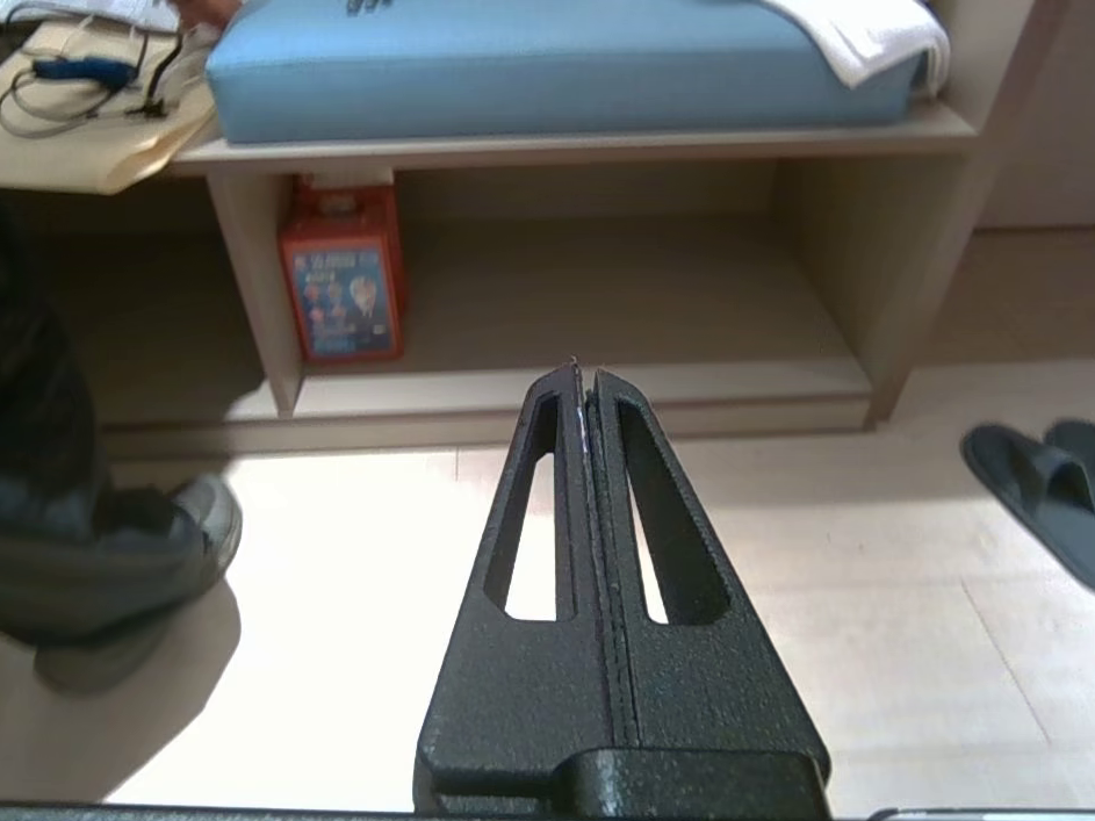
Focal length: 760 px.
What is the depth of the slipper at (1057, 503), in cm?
95.0
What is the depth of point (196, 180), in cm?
126.8
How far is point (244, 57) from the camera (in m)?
0.742
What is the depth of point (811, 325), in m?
1.135
